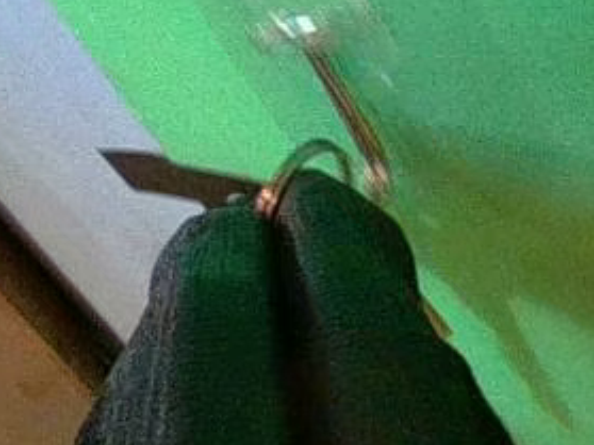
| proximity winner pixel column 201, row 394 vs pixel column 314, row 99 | pixel column 201, row 394 |
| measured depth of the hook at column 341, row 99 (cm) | 10.1 |
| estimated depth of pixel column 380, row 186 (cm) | 11.1 |
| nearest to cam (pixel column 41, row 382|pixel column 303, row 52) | pixel column 303, row 52 |
